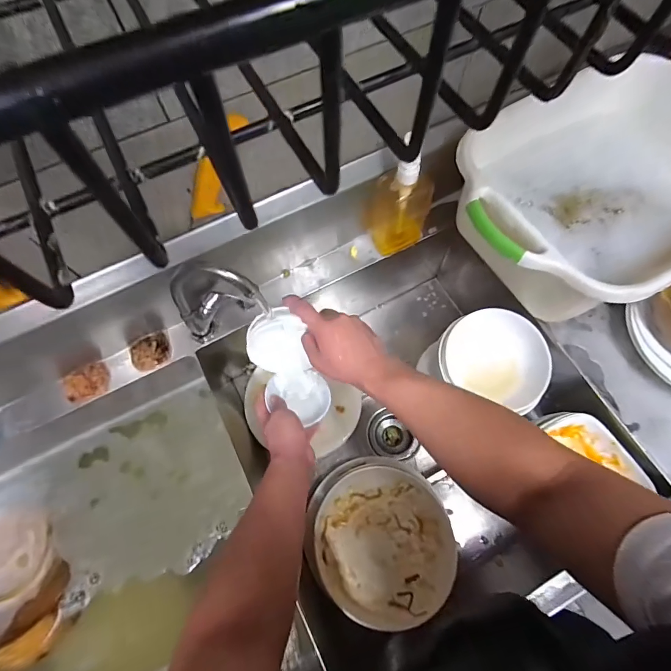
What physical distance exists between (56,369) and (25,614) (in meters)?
0.394

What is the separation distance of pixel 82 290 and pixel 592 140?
0.846 m

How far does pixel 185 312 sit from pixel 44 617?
0.547 meters

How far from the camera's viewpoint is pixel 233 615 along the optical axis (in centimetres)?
31.9

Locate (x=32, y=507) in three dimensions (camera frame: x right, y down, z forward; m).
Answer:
(-0.536, 0.304, 0.651)

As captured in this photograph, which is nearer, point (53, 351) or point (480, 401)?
point (480, 401)

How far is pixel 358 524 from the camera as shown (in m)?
0.641

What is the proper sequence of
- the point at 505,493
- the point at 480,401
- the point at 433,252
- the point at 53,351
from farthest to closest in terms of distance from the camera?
the point at 433,252 > the point at 53,351 > the point at 480,401 > the point at 505,493

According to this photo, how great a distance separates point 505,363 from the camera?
666mm

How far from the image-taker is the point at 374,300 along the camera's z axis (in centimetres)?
88.6

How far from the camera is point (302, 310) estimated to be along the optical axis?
0.490 m

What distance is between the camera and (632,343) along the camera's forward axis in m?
0.584

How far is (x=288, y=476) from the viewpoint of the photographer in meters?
0.479

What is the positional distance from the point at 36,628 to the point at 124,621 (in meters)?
0.145

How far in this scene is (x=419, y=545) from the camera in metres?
0.606

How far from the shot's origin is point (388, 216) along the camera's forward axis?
62.0 centimetres

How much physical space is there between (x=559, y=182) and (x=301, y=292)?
51.6 cm

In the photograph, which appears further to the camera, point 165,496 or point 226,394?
point 226,394

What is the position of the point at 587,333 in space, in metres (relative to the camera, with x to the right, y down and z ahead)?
(0.422, -0.003, 0.615)

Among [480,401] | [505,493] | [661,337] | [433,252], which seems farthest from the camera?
[433,252]

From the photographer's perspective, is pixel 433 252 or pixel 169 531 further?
pixel 433 252

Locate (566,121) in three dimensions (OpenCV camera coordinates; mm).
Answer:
(411, -380, 655)

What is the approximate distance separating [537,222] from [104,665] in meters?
0.960
